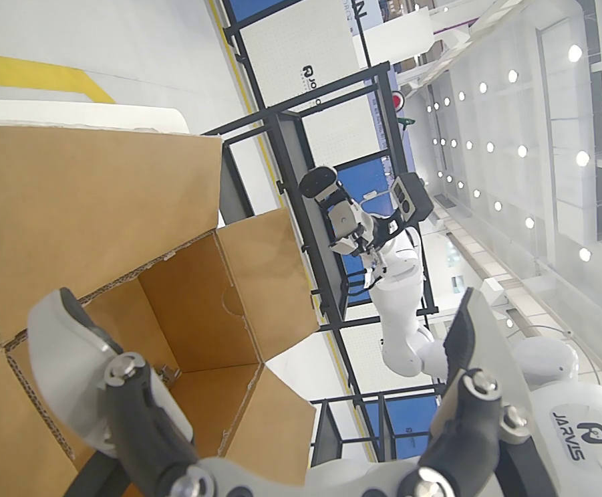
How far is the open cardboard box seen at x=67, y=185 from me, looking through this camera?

20.5 cm

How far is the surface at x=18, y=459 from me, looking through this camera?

15.8 cm

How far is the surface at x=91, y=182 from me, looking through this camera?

22.4 cm

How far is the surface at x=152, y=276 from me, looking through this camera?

49.3 cm

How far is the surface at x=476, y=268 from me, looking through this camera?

586.1 cm

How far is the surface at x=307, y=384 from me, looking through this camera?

258.9 cm

